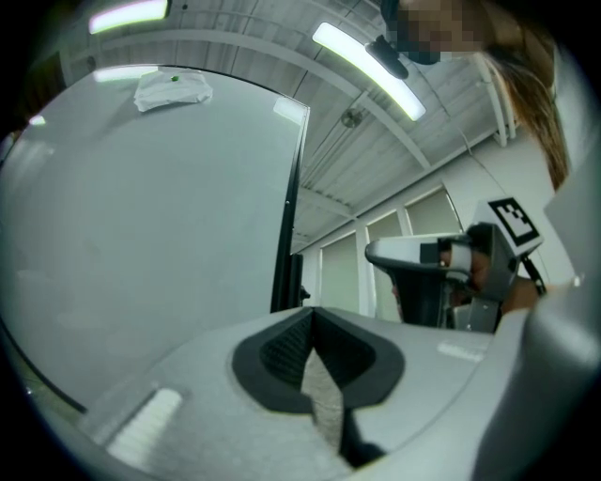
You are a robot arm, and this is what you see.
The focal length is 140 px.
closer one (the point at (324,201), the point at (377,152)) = The point at (377,152)
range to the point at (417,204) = 1.85 meters
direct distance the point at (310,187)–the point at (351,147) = 0.92 meters
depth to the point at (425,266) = 0.10 meters
